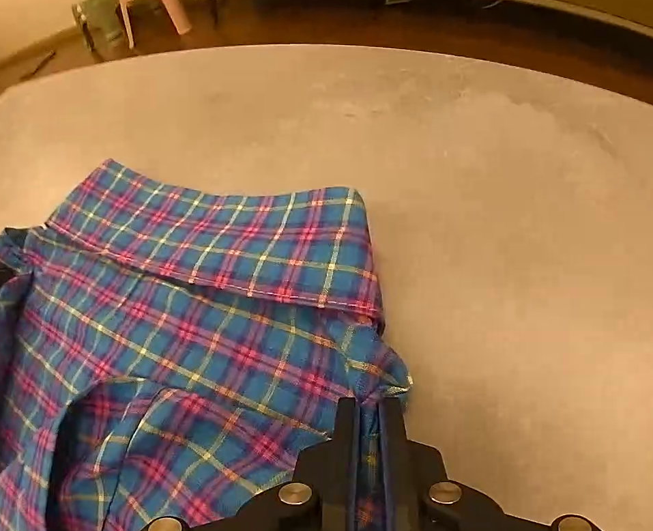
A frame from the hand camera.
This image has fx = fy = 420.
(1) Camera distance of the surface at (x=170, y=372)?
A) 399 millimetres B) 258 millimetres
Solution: B
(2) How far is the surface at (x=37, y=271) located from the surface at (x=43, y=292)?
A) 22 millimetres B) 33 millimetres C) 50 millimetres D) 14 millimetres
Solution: B
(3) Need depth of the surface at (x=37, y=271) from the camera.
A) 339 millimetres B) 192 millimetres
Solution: A
